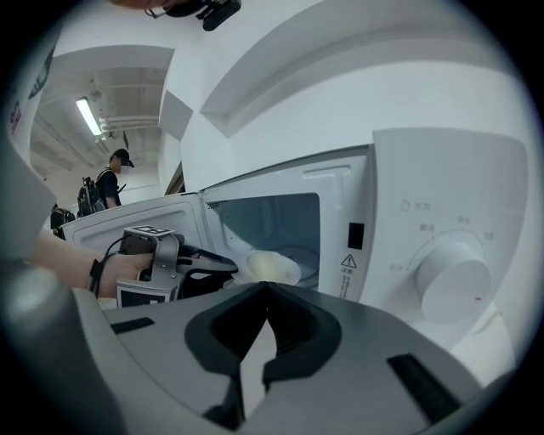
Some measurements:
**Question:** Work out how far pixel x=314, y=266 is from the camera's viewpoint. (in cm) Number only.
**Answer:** 27.4

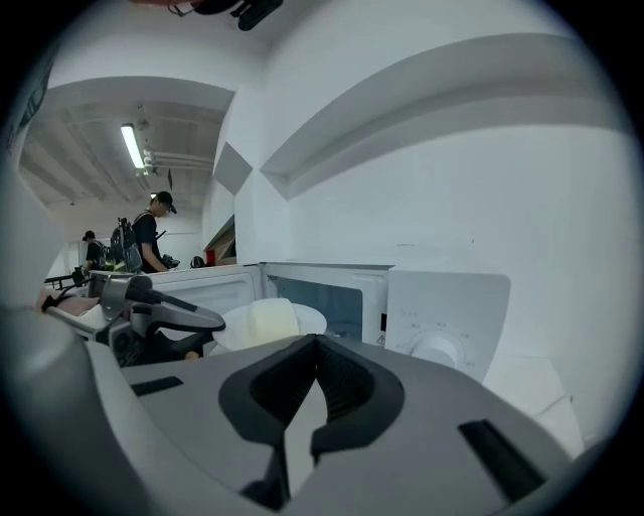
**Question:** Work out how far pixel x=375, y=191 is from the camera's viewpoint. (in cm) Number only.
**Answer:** 44.7

